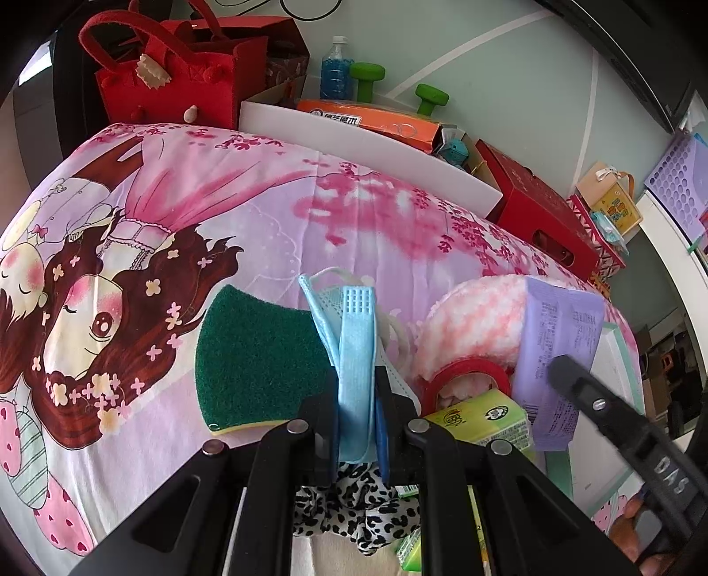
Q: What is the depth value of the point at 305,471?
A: Somewhere near 2.6in.
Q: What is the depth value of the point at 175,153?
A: Somewhere near 9.0in.
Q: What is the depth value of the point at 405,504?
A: Somewhere near 3.7in.
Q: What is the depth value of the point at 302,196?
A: Somewhere near 9.6in.
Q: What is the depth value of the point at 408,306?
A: Somewhere near 8.4in.
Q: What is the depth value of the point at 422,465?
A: Somewhere near 2.6in.
